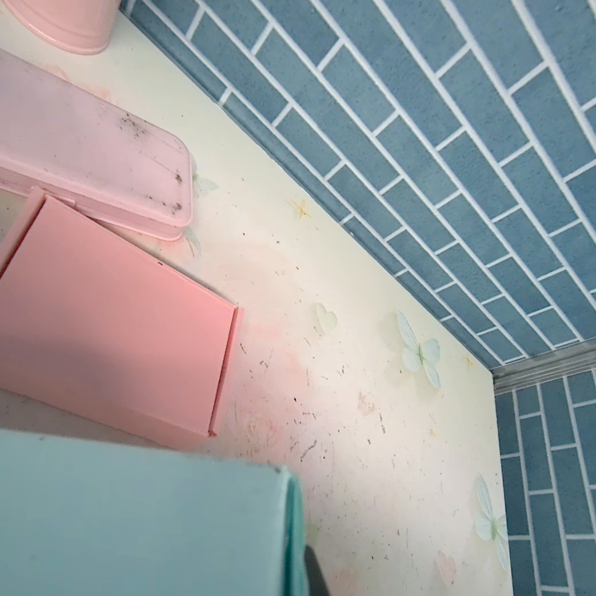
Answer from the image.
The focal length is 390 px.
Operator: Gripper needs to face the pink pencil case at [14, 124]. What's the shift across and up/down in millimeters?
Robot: 168 millimetres left and 95 millimetres up
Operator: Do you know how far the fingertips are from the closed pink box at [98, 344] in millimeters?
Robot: 179 millimetres
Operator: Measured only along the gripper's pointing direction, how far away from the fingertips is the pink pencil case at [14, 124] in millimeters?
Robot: 229 millimetres
